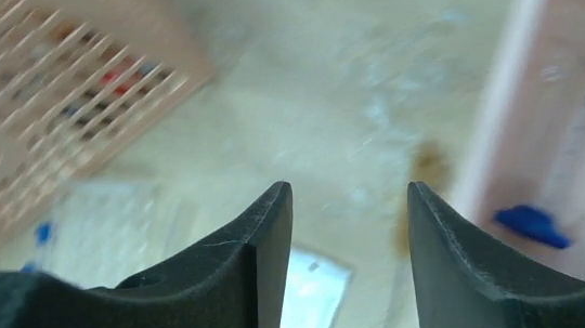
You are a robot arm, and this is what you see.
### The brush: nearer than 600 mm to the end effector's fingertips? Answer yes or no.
yes

